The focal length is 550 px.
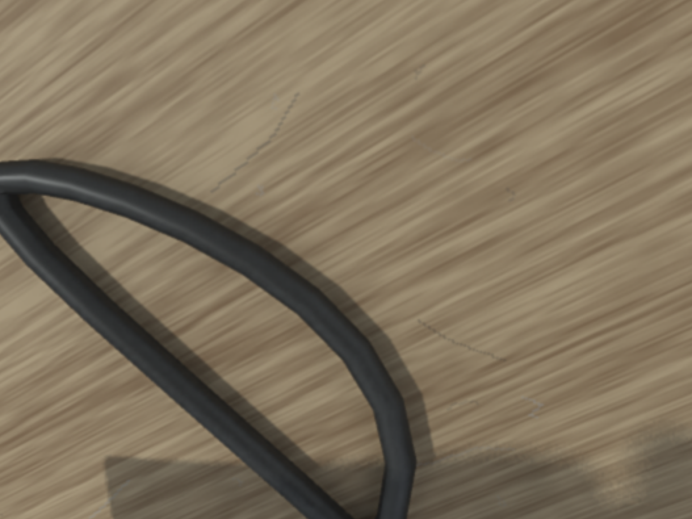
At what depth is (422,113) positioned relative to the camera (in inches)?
3.28

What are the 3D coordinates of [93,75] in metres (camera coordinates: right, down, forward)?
(-0.040, -0.029, 0.086)

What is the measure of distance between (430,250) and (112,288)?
56 millimetres

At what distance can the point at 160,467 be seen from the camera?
107 mm

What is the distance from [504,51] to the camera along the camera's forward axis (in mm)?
80

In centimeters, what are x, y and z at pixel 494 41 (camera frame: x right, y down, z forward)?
(2.1, -3.1, 7.9)

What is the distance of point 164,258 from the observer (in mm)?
94

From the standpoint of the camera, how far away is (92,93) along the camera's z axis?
0.286ft

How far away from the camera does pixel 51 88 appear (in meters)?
0.09

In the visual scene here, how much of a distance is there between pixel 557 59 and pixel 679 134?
0.069ft

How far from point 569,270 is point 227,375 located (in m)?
0.06

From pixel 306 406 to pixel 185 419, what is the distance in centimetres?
2.4

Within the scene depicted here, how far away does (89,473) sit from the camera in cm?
10.9

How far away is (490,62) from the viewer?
8.0 centimetres

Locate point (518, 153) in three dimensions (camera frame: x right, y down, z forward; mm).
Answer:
(26, -16, 84)

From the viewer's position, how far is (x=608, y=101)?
80 mm
